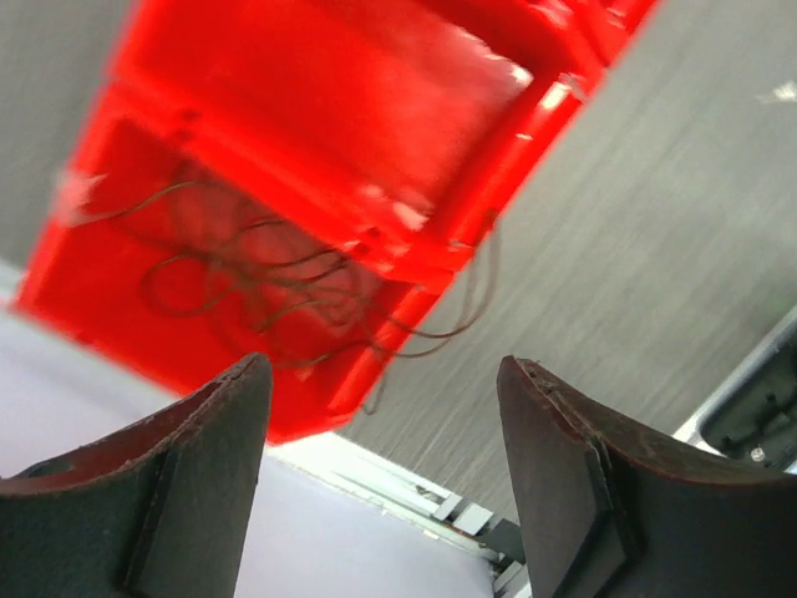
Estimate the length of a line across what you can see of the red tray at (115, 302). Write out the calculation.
Real size ≈ 17.9 cm
Opposite edges: (59, 194), (380, 373)
Apparent size = √((380 − 59)² + (373 − 194)²) = 368 px
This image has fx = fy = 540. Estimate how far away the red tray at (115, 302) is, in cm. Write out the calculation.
Distance from the camera = focal length × real size ÷ apparent size = 540 × 17.9 ÷ 368 = 26.3 cm
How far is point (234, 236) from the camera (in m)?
0.316
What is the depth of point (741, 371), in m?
0.352
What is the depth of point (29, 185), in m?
0.307
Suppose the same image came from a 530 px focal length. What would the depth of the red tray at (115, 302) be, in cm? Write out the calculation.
Distance from the camera = focal length × real size ÷ apparent size = 530 × 17.9 ÷ 368 = 25.8 cm
